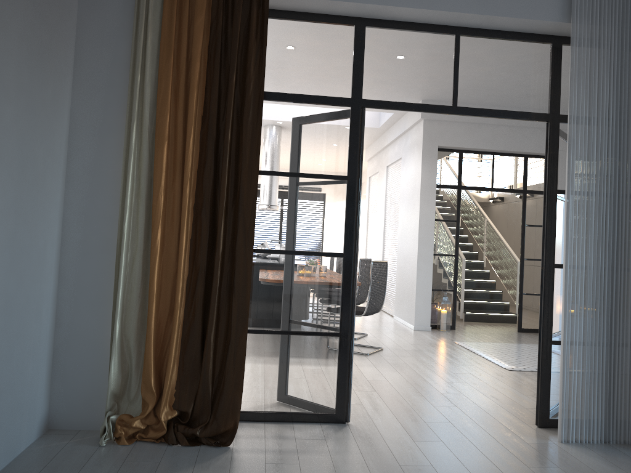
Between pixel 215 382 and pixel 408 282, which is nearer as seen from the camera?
pixel 215 382

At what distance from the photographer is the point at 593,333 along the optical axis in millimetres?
3476

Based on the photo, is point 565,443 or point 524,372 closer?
point 565,443

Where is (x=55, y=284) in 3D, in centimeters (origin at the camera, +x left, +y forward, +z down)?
(152, 319, 37)

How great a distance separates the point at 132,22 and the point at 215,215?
4.23 feet

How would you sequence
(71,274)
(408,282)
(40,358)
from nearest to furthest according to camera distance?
(40,358) < (71,274) < (408,282)

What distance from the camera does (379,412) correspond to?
3.86m

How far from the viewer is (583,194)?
11.6ft

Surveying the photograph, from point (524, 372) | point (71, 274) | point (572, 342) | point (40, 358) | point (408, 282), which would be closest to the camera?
point (40, 358)

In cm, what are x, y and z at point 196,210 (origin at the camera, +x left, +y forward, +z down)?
(70, 324, -7)

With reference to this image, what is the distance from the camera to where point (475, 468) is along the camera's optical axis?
2.95 m

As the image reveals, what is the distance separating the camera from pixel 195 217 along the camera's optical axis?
128 inches

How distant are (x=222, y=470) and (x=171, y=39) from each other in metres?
2.43

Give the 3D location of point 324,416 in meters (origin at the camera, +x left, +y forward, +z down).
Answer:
(-0.06, 3.56, 1.27)

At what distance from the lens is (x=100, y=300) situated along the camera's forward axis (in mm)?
3247

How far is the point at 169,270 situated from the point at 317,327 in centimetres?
104

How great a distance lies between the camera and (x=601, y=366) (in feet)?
11.4

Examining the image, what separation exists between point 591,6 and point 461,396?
118 inches

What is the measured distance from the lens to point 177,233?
322 cm

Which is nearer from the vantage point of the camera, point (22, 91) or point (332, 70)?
point (22, 91)

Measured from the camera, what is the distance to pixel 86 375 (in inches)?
127

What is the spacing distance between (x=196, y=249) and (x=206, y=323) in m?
0.44

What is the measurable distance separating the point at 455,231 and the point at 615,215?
468 cm
